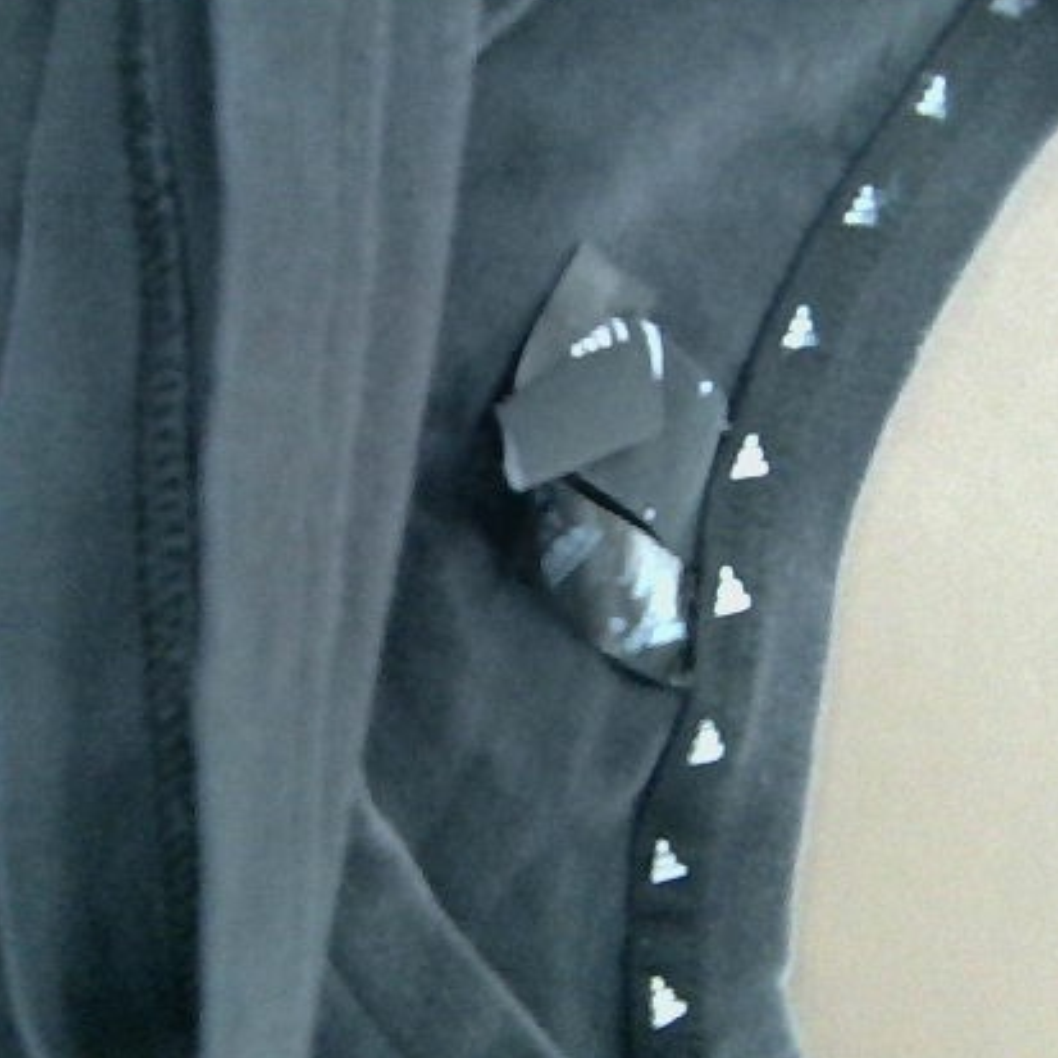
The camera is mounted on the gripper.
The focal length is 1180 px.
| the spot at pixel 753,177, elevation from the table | 0.0 in |
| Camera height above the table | 5.9 in |
